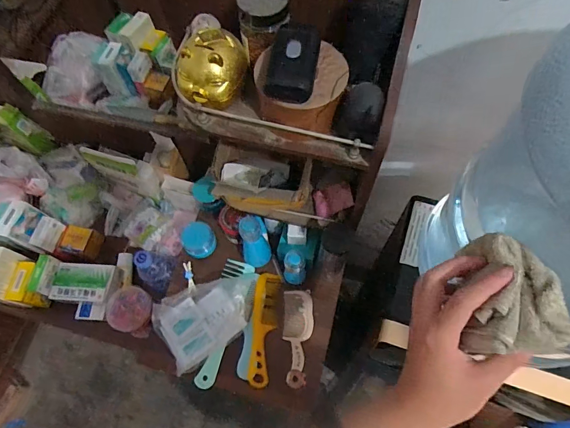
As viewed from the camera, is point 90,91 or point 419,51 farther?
point 90,91

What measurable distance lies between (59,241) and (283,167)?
22.82 inches

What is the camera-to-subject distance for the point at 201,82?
426 millimetres

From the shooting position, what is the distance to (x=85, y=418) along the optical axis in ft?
4.56

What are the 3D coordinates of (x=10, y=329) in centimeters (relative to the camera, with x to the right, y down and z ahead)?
(-101.2, 42.7, 137.6)

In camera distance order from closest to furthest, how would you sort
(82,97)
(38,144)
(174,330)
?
1. (174,330)
2. (38,144)
3. (82,97)

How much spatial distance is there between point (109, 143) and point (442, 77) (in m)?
0.72

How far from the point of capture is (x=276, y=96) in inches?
15.60

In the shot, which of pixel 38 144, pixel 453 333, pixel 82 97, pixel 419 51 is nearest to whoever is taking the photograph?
pixel 453 333

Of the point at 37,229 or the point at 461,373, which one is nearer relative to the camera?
the point at 461,373

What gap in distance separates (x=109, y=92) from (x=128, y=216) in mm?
428

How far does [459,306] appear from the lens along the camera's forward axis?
315mm

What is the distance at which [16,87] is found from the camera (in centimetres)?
80.9

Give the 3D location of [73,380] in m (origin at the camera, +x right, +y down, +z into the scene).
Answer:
(-0.803, 0.632, 1.415)

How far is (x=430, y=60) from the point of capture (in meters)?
0.50

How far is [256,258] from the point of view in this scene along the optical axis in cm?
69.8

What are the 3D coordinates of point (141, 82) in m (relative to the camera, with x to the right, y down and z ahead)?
(-0.403, -0.368, 1.043)

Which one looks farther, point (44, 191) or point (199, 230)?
point (44, 191)

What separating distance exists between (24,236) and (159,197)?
0.964ft

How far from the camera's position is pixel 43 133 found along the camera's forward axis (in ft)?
2.99

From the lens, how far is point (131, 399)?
54.95 inches

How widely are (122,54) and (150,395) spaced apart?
1.17 metres

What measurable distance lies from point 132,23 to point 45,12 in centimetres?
53.6
